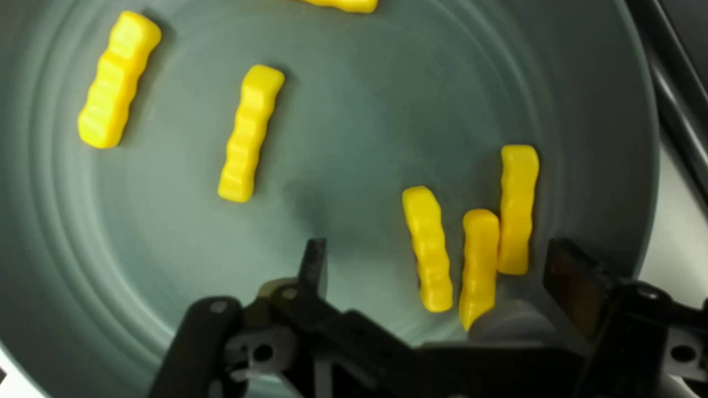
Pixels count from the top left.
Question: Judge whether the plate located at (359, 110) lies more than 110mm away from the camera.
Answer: Yes

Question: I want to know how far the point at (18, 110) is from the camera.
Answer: ~148mm

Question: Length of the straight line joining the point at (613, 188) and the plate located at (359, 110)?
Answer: ~95mm

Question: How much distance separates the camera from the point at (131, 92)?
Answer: ~156mm

